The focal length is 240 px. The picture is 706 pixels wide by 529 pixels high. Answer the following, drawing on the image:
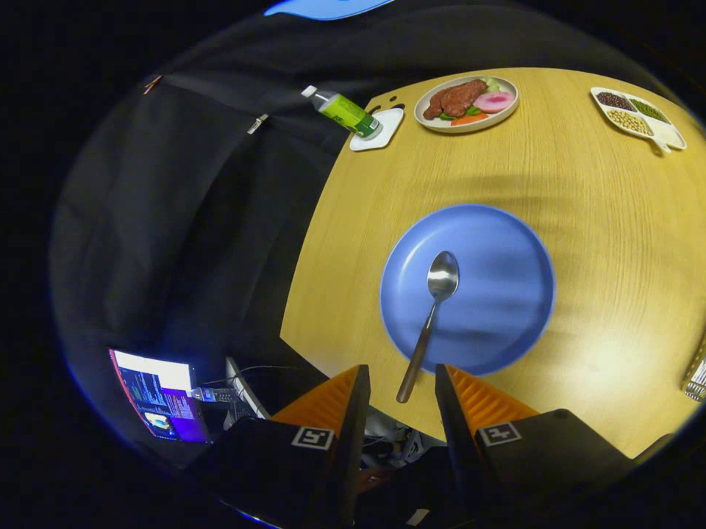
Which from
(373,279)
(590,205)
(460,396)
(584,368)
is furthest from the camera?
(373,279)

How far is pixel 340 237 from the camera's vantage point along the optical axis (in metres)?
0.441

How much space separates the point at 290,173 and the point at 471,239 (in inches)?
30.17

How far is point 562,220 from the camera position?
18.2 cm

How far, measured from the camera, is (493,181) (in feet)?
0.839

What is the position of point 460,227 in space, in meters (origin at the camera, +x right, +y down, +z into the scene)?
(0.125, -0.052, 0.261)

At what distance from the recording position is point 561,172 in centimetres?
18.6

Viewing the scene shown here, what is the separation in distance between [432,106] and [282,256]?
753mm

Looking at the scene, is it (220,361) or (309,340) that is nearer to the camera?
(309,340)

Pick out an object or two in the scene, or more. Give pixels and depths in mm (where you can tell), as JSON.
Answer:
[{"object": "white coaster", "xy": [378, 131], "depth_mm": 453}, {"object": "lit screen", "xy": [161, 397]}, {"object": "metal spoon", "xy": [429, 317], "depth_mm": 257}, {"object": "blue plate", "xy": [499, 294], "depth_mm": 212}, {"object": "green bottle", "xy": [341, 111], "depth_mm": 397}]

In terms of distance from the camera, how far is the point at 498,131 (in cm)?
26.0

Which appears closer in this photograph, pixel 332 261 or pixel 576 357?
pixel 576 357

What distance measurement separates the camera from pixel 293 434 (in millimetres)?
66

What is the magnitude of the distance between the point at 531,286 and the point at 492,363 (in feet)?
0.319

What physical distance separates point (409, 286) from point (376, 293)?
65 millimetres

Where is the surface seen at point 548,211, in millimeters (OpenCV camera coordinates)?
(210, -72, 196)

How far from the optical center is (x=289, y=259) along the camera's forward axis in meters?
0.919

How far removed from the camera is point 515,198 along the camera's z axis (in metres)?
0.229
